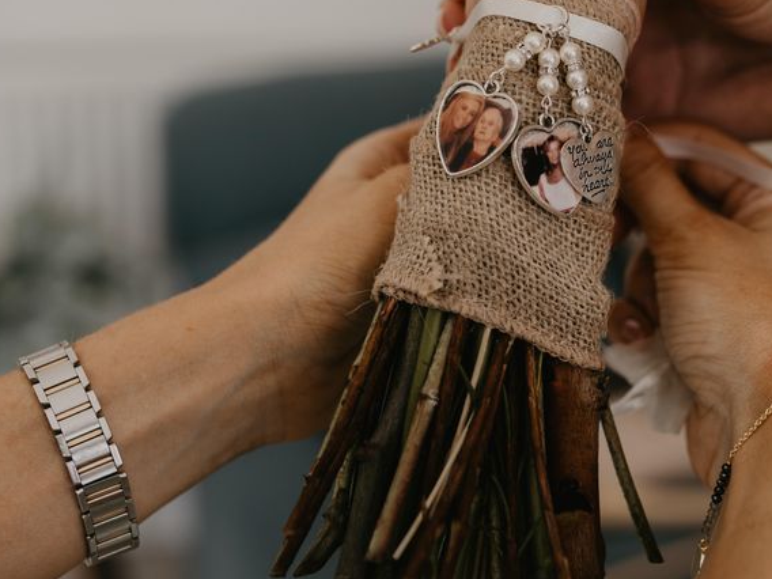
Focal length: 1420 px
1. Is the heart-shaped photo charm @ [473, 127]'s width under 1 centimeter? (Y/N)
N
